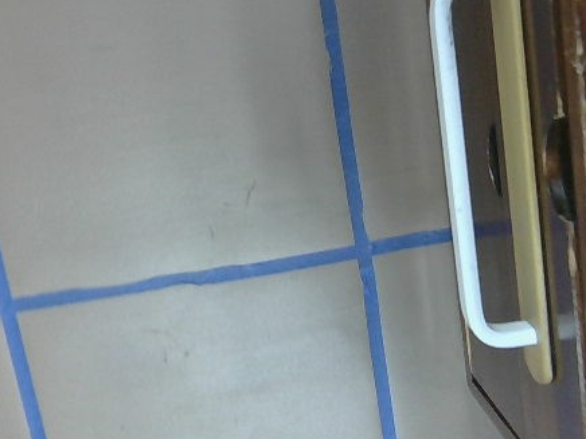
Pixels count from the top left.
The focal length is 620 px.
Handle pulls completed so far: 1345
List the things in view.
Blue tape lines, grey surface, white handle, tan strip, dark brown piece
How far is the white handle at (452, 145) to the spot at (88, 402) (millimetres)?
The distance is about 317 mm.
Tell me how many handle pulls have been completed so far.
So far, 1345 handle pulls have been completed.
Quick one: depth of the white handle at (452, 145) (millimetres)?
I'd estimate 268 mm.
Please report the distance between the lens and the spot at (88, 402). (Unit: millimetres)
The spot at (88, 402) sits about 442 mm away.
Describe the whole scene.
A pale grey surface is marked with crossing lines of blue tape. Along the right side is a dark brown piece with a white handle and a long tan strip. A few small dark marks show on the grey surface.
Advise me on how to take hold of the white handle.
Close the gripper around the middle of its long straight bar and pull steadily.
